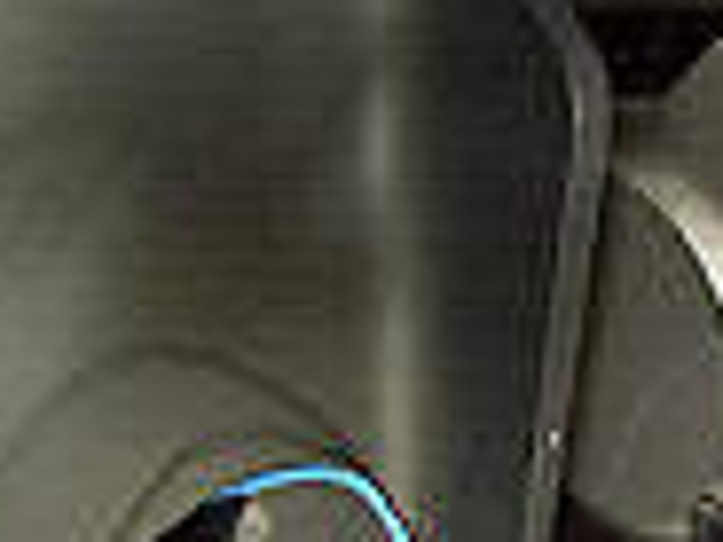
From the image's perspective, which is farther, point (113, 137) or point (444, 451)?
point (444, 451)

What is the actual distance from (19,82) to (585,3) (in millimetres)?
182

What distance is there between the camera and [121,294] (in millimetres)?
172

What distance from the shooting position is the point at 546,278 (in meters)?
0.176

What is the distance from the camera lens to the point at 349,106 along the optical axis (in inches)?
7.04

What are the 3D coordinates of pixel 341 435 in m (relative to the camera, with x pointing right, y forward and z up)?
(-0.006, 0.209, -0.049)

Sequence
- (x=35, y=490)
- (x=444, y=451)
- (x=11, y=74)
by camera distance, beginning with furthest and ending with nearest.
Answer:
(x=444, y=451) > (x=35, y=490) > (x=11, y=74)

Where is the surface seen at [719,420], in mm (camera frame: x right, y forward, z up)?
(79, 158, -33)

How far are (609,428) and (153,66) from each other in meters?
0.150

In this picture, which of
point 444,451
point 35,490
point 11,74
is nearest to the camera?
point 11,74

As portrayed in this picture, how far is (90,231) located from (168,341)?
0.035m

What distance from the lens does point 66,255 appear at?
0.537 ft

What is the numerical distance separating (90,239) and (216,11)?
2.40 inches

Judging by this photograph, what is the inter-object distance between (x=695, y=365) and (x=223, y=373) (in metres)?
0.116

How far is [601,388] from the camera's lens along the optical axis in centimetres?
19.3

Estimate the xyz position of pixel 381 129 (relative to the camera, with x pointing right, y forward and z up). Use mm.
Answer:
(5, 182, 37)

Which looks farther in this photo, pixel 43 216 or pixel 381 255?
pixel 381 255

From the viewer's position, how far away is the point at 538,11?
0.159 m

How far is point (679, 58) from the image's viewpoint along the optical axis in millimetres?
260

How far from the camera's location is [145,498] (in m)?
0.190

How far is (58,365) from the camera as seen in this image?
17.0 centimetres

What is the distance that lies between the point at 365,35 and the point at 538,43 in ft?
0.139

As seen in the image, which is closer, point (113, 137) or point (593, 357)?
point (113, 137)
